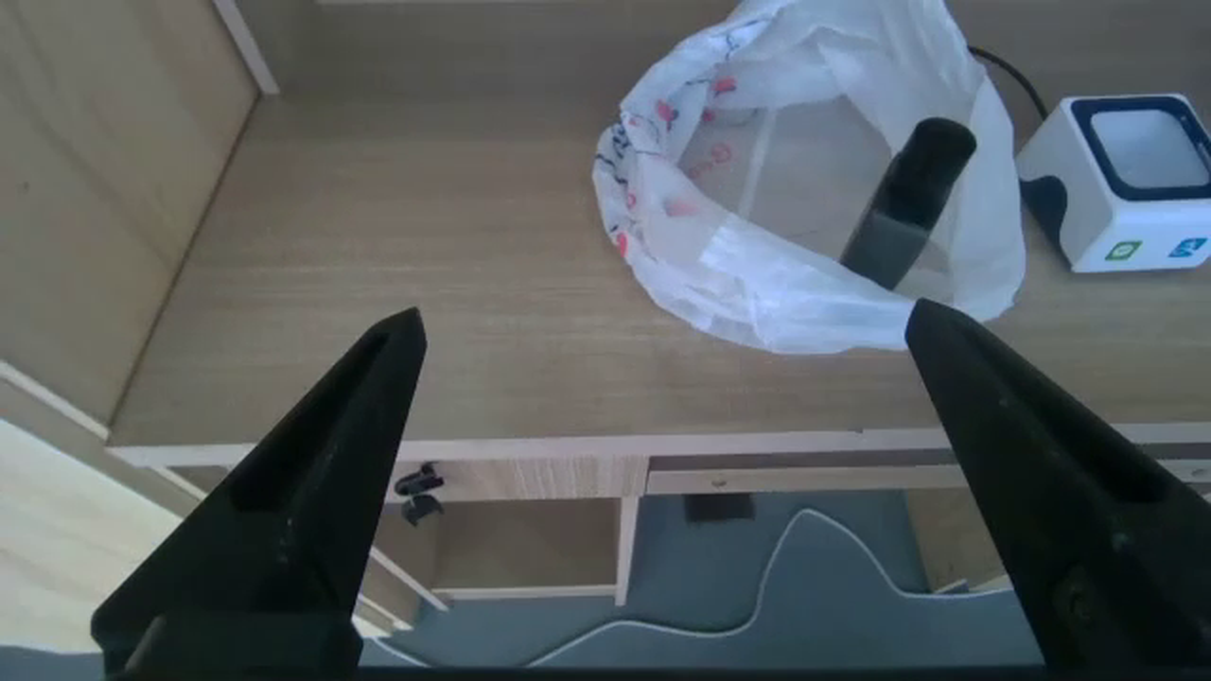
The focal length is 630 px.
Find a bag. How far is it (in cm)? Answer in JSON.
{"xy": [771, 116], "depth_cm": 51.2}
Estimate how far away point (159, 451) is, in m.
0.36
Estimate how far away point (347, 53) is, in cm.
55.8
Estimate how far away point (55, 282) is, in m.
0.33
